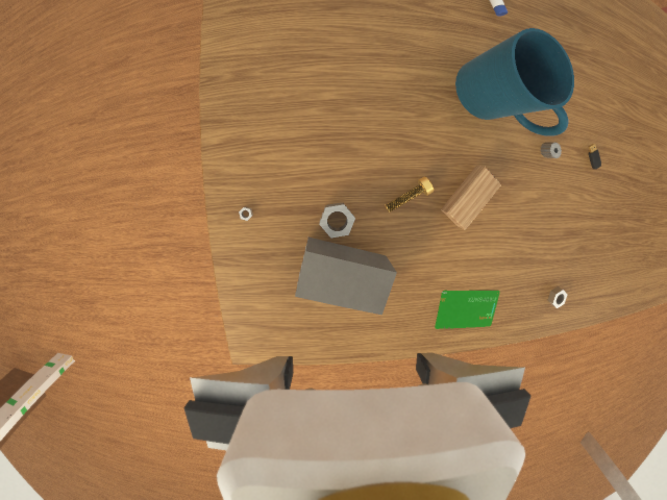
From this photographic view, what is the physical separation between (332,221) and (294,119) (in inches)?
4.56

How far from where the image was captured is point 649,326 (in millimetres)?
1231

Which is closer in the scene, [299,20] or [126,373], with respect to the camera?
[299,20]

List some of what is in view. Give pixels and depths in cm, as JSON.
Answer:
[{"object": "block", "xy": [345, 276], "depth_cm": 28.9}, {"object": "bolt", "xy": [412, 194], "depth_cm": 31.0}, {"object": "gear", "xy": [550, 150], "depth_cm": 29.1}, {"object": "nut", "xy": [340, 229], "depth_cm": 32.0}, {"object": "mug", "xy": [503, 86], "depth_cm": 20.8}, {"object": "card", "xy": [466, 308], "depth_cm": 36.5}]

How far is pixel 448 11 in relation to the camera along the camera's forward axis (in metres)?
0.262

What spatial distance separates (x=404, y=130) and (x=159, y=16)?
3.516ft

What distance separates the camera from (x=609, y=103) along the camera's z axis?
28.9cm

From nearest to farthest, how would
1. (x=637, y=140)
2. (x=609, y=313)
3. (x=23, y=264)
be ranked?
(x=637, y=140), (x=609, y=313), (x=23, y=264)

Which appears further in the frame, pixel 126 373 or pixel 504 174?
pixel 126 373

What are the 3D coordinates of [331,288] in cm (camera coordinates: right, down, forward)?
(-0.1, 3.6, 29.2)

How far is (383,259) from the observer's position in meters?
0.321

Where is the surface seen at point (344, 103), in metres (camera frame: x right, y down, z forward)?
(0.011, -0.151, 0.294)

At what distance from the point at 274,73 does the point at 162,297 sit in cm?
102.3

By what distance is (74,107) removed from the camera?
0.808m

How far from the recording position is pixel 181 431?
1251mm

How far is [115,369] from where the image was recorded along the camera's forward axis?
1.136m

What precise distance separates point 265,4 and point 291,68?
88mm

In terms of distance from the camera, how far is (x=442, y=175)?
1.043ft
